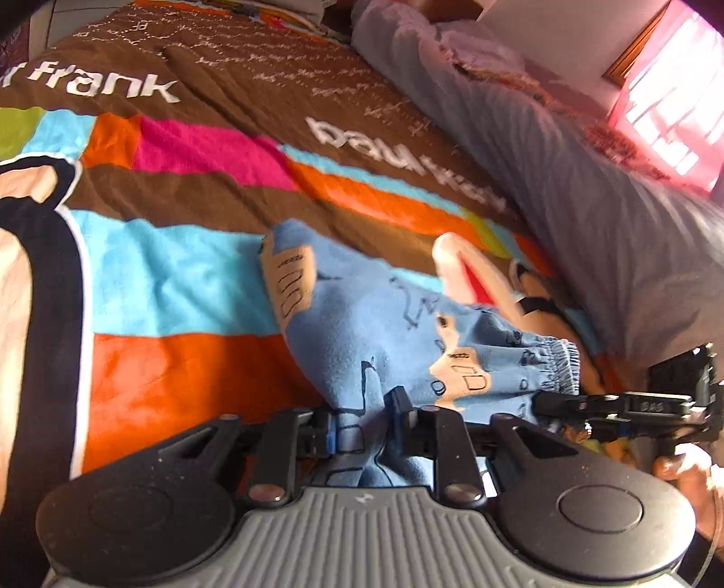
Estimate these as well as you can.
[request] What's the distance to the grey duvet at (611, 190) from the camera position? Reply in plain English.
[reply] The camera is 0.404 m from the grey duvet at (611, 190).
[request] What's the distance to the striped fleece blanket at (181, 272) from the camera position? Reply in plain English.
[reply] The camera is 0.173 m from the striped fleece blanket at (181, 272).
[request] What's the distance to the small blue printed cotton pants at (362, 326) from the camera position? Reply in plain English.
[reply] The camera is 0.136 m from the small blue printed cotton pants at (362, 326).
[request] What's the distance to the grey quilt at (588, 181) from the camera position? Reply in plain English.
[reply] The camera is 0.436 m from the grey quilt at (588, 181).
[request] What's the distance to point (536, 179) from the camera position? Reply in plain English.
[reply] The camera is 0.524 m from point (536, 179).
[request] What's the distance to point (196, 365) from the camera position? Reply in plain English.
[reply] The camera is 0.149 m from point (196, 365).
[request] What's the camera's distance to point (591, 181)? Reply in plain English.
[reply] It's roughly 0.433 m from the lens.
